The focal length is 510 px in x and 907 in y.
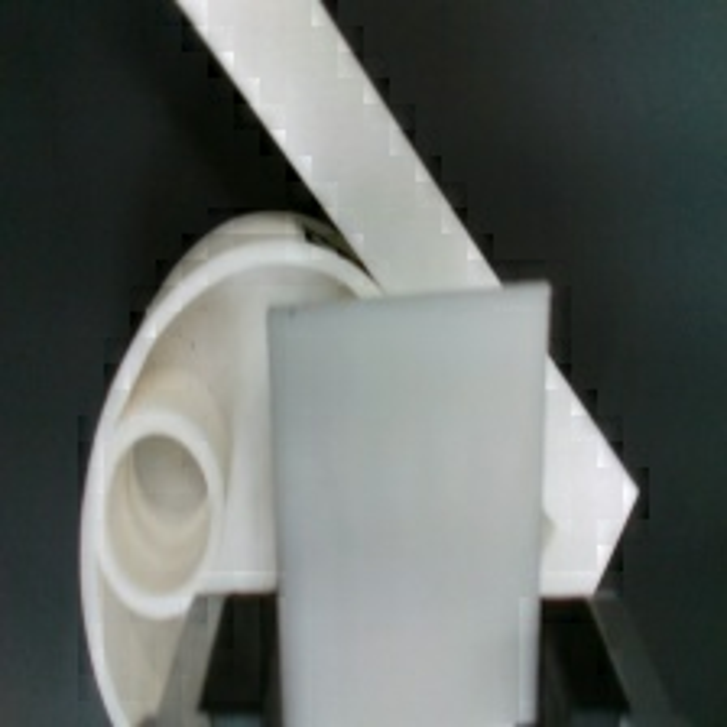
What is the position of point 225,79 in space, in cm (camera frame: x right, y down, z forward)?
(-4.1, -4.5, 14.6)

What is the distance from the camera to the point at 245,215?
0.502ft

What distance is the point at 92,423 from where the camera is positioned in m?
0.156

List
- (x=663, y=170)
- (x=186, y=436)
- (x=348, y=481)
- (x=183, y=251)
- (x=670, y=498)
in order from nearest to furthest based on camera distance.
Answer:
(x=348, y=481) < (x=186, y=436) < (x=183, y=251) < (x=663, y=170) < (x=670, y=498)

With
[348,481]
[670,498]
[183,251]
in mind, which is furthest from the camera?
[670,498]

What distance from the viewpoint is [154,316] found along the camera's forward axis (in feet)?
0.408

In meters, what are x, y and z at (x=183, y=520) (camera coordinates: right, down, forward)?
(-0.056, 0.028, 0.155)

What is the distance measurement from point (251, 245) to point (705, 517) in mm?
183

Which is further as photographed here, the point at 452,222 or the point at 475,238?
the point at 475,238

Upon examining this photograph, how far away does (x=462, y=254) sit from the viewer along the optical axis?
0.135 m

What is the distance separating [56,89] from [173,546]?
0.256 ft

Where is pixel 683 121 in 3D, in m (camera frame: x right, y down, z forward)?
(0.105, -0.044, 0.172)

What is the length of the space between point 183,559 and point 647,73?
0.548 feet

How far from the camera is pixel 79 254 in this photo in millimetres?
148

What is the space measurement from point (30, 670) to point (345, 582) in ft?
0.405

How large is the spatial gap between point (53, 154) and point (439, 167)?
0.365ft

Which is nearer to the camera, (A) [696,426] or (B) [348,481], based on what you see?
(B) [348,481]

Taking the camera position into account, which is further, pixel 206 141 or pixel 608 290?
pixel 608 290

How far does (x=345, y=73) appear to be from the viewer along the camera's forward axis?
12.2 cm

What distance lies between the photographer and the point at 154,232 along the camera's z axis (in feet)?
0.492

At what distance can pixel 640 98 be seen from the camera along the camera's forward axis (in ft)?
0.552

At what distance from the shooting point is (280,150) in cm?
15.2
